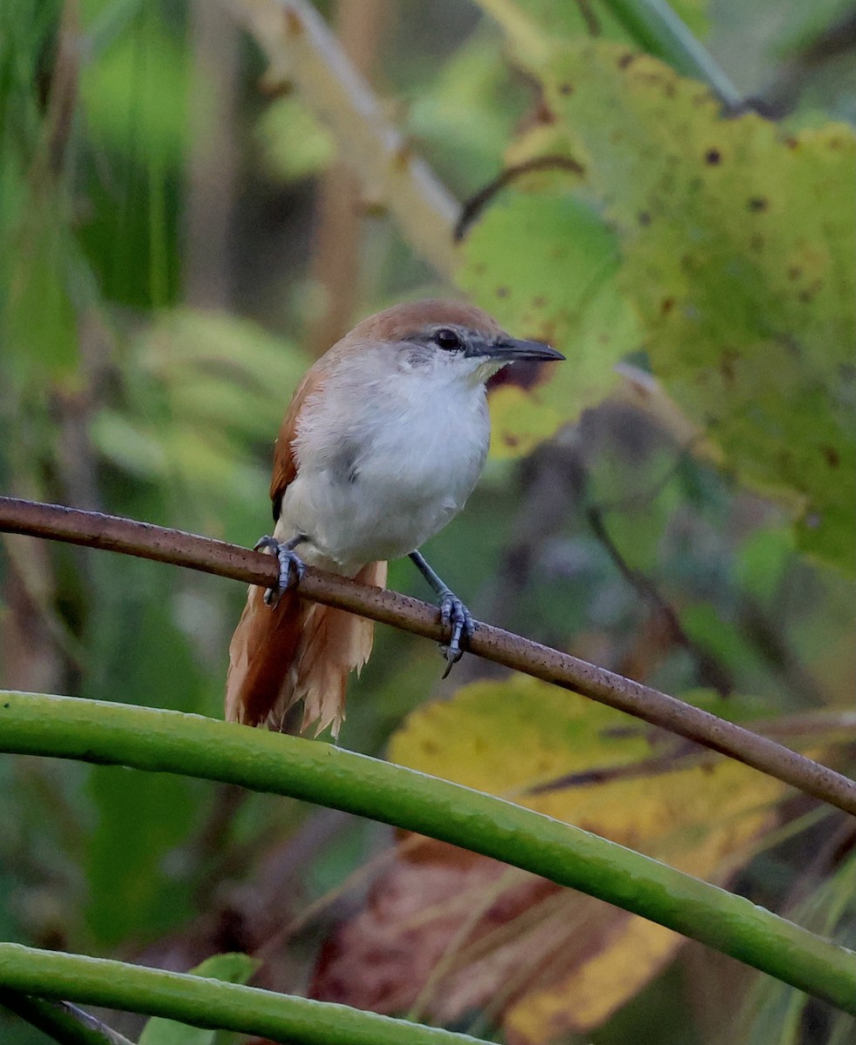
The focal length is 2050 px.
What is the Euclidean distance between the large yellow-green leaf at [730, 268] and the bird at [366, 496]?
The distance is about 0.10m.

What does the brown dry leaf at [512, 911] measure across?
Probably around 0.11m.

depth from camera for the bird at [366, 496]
It's about 0.51m away.

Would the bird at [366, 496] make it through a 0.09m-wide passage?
Yes.

